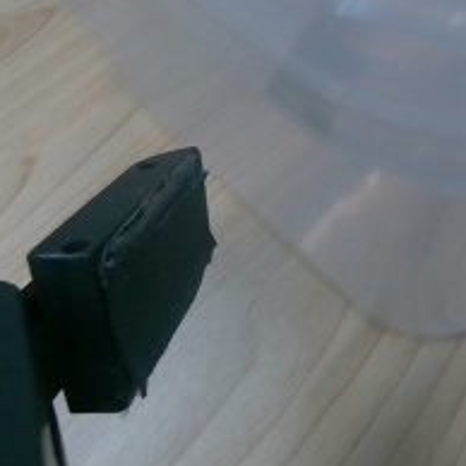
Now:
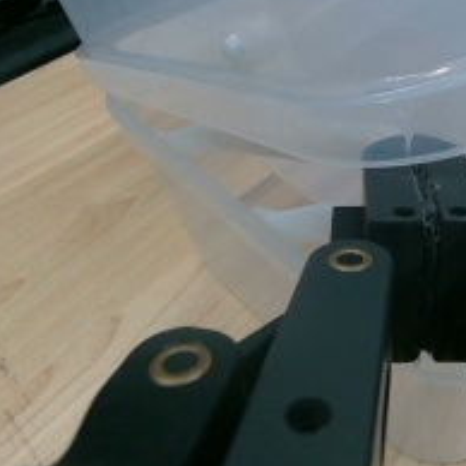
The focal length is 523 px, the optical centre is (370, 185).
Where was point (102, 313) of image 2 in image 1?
[10, 152]
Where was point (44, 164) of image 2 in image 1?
out of view
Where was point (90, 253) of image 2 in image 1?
out of view
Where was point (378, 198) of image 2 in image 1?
moved
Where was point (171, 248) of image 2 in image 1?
[107, 71]
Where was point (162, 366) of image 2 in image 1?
on the gripper
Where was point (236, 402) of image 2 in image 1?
on the gripper
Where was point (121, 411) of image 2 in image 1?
on the gripper
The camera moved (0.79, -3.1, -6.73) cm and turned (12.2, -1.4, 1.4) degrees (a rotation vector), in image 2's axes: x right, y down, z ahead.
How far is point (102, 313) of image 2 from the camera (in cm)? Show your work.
Same point in image 1: (10, 152)
Lens distortion: small
Corrected for the turn = (10, 152) rotated by (-12.2, 1.4, -1.4) degrees = (25, 272)
Parallax in x = 25 - 102 = -77 px
Pixels from centre = 25 - 370 = -345 px
Depth = (focal length × move right - pixels from centre × move ahead) / parallax = (523 × 0.79 - (-345) × (-6.73)) / (-77) = (413.17 - 2321.85) / (-77) = -1908.68 / (-77) = 24.8 cm
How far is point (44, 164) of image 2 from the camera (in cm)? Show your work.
Same point in image 1: out of view, so can't triangulate
Depth ≈ 32.0 cm
